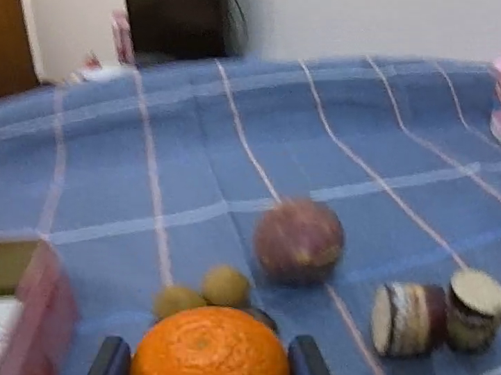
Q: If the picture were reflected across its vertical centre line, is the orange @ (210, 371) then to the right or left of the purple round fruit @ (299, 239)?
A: Right.
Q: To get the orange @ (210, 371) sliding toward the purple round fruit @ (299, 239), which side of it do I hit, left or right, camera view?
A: Left.
